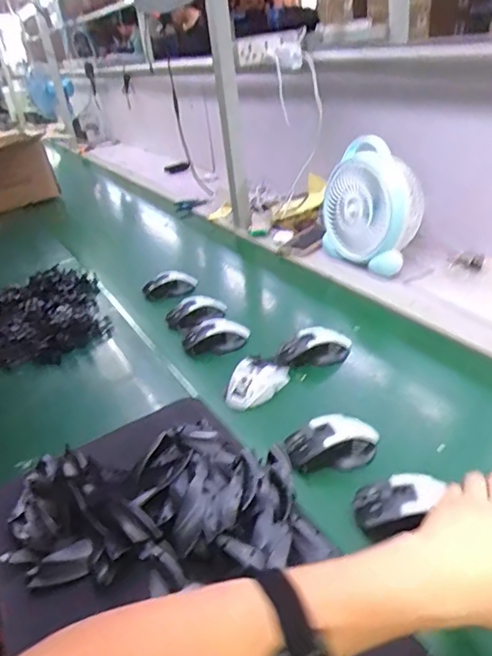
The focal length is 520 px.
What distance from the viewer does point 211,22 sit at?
1.214 meters

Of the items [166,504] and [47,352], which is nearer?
[166,504]

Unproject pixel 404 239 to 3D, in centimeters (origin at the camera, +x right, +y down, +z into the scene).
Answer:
(32.4, -18.2, 105.6)

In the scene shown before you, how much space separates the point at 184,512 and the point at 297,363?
1.169 ft

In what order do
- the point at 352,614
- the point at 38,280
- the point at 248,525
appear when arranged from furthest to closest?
the point at 38,280, the point at 248,525, the point at 352,614

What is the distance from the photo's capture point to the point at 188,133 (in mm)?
2162

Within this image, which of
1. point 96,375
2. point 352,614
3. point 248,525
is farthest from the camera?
point 96,375

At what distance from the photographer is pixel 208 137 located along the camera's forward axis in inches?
86.60

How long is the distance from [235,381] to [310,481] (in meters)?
0.204

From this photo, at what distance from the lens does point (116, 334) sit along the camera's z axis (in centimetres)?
101.7

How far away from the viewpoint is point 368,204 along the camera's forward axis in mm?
1054

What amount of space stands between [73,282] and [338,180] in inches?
25.02

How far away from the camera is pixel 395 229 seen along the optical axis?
1.028m

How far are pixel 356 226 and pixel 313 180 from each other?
1.753 feet

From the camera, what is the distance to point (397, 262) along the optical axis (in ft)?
3.496

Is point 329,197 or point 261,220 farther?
point 261,220

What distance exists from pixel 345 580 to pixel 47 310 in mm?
873

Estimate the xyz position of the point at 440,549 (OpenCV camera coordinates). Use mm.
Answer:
(127, 144, 337)

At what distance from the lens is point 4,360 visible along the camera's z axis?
93.6 centimetres

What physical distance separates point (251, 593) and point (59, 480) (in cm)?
39.5

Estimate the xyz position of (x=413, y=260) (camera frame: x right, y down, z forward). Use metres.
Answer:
(0.364, -0.146, 1.123)

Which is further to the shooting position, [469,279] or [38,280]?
[38,280]

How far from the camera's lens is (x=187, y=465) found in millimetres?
595
